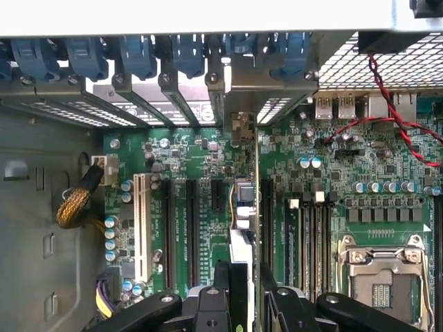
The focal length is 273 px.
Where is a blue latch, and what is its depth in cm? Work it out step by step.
Location: (138, 54)
Edges: (122, 61), (152, 53)
Apparent span = √((152 - 122)² + (61 - 53)²) = 31 px
Actual span ≈ 1.2 cm
Depth = focal length · actual span / apparent span = 273 · 1.2 / 31 = 10.6 cm
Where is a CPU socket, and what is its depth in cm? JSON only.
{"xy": [385, 277], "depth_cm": 22.3}
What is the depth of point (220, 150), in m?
0.228
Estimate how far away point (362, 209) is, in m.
0.222
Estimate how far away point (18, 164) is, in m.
0.145
